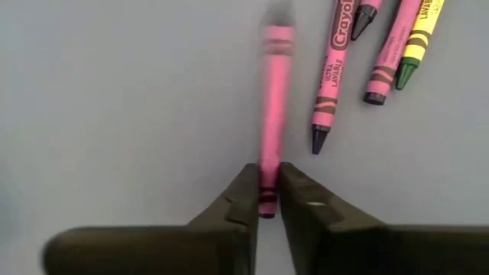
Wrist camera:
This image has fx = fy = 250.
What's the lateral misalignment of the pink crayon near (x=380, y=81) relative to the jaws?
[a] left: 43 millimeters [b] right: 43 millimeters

[b] right: 43 millimeters

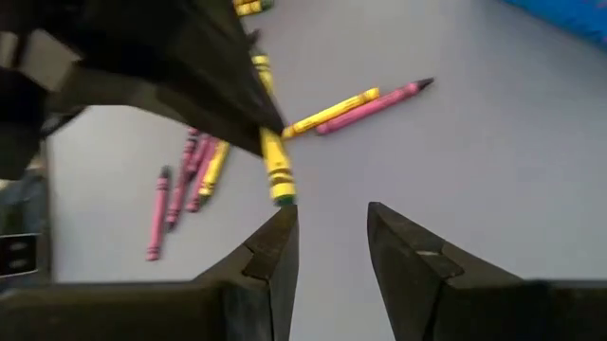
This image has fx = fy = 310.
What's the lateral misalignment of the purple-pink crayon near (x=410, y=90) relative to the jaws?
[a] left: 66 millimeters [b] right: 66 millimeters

[b] right: 66 millimeters

